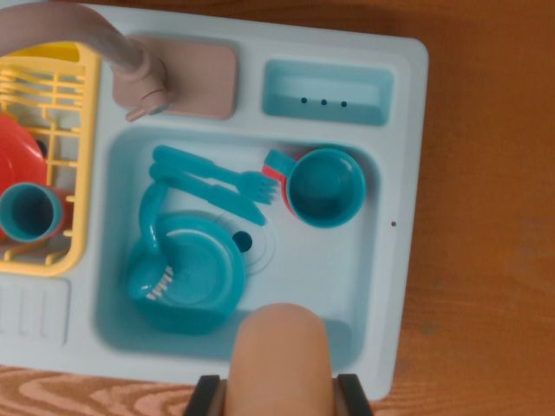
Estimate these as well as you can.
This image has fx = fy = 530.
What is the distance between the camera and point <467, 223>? Approximately 482 millimeters.
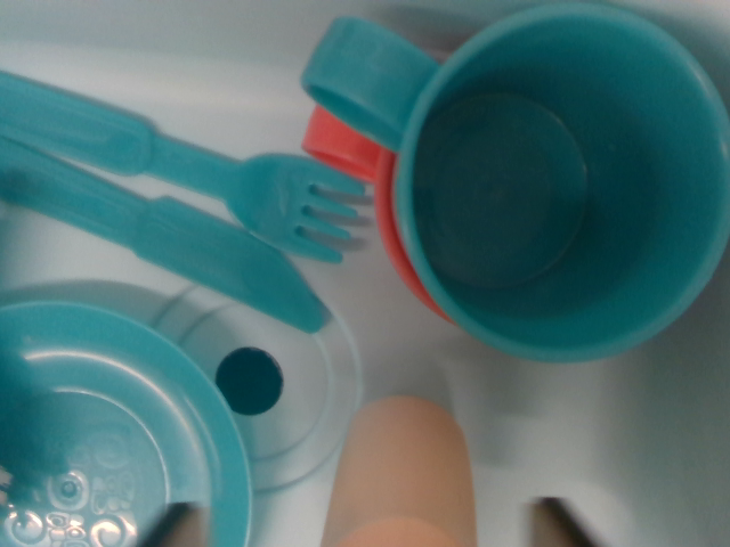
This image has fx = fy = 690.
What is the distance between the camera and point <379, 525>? Approximately 111 millimeters.
